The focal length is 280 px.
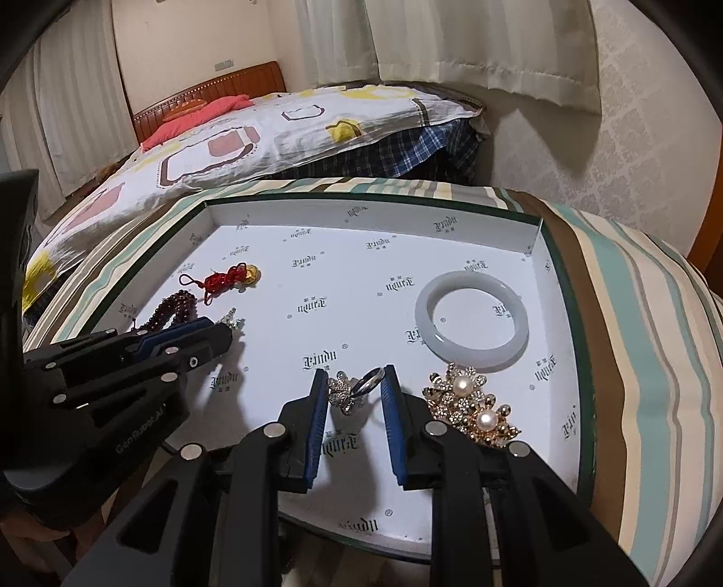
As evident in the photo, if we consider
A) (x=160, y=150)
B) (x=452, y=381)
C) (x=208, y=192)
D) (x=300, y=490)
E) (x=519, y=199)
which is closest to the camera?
(x=300, y=490)

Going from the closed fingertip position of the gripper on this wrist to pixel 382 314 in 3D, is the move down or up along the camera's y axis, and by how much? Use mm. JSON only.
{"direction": "up", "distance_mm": 33}

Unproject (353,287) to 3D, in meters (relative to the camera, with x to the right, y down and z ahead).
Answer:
(0.000, -0.014, 0.184)

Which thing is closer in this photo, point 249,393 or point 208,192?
point 249,393

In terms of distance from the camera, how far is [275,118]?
23.71 inches

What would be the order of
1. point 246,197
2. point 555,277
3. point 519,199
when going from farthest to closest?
1. point 519,199
2. point 246,197
3. point 555,277

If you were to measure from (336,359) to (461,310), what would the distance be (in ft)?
0.262

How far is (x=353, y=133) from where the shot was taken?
21.98 inches

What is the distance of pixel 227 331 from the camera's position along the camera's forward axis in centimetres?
15.3

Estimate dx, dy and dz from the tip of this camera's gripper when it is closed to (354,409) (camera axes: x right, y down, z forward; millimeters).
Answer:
(0, 12, -2)

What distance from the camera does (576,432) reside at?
8.0 centimetres

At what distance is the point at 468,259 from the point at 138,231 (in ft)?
1.582

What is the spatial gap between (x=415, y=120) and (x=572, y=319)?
69.2 centimetres

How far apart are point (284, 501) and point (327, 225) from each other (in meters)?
0.210

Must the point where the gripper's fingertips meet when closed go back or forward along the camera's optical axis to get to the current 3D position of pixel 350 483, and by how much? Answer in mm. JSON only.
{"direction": "back", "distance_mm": 25}

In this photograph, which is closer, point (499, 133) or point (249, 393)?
point (249, 393)

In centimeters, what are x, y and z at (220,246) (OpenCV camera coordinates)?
(-13.1, -6.2, 24.7)

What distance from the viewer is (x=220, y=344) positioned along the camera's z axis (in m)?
0.148

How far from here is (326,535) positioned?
0.067m

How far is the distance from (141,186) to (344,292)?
627 mm

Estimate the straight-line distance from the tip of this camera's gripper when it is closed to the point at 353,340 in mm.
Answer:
32

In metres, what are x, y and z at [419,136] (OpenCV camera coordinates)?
(0.180, -0.467, 0.626)

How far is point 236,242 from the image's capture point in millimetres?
245

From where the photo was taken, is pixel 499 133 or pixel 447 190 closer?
pixel 447 190

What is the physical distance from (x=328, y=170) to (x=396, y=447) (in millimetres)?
652

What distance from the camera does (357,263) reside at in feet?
0.656

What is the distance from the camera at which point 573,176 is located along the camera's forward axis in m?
0.485
